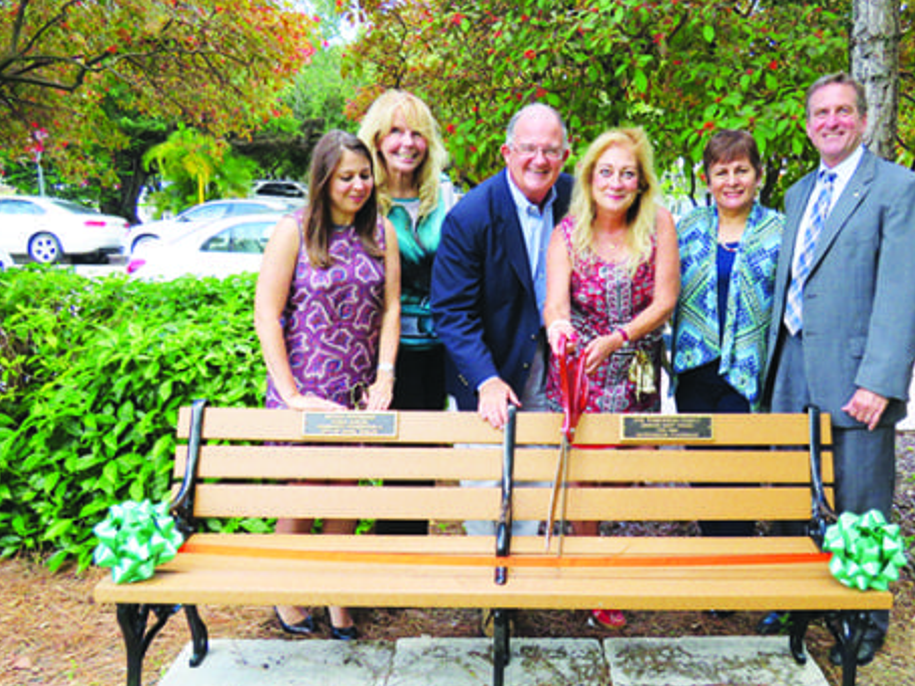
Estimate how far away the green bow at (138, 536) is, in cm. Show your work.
Opposite edges: (95, 537), (184, 537)
Actual size ≈ 26.4 cm
Size in pixels = 184 − 95 = 89 px
Focal length ≈ 760 px
Distance = focal length × actual size / size in pixels = 760 × 26.4 / 89 = 225.4 cm
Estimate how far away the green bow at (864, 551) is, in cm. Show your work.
Opposite edges: (822, 548), (906, 548)
Actual size ≈ 25.2 cm
Size in pixels = 906 − 822 = 84 px
Distance = focal length × actual size / size in pixels = 760 × 25.2 / 84 = 228.0 cm
